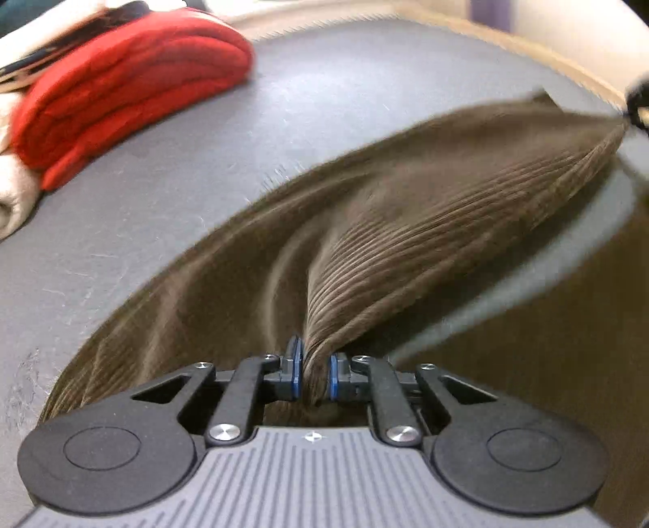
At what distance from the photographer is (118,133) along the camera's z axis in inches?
19.69

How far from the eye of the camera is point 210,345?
7.24 inches

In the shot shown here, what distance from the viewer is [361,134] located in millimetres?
367

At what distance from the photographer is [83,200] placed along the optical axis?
0.411 meters

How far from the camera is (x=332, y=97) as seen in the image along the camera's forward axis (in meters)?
0.455

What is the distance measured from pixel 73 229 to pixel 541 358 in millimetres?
593

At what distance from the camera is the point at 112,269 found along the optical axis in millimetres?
290

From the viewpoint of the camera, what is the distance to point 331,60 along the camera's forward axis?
60.7 cm

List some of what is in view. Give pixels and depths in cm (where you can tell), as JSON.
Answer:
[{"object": "brown pants", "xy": [406, 228]}, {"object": "red folded blanket", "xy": [130, 81], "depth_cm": 42.8}, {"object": "grey bed", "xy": [162, 171], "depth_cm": 39.7}]

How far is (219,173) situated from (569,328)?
409 millimetres

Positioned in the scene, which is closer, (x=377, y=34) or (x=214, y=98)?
(x=214, y=98)

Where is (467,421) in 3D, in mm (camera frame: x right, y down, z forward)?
(38, 37, 61)

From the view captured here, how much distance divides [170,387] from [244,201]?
262 mm

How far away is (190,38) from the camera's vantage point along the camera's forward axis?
42.3 cm

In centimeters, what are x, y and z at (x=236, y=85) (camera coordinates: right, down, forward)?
(-18.2, -42.6, 58.5)

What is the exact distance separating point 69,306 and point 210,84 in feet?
1.704

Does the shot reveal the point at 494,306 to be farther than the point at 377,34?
No

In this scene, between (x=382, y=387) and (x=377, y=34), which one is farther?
(x=377, y=34)
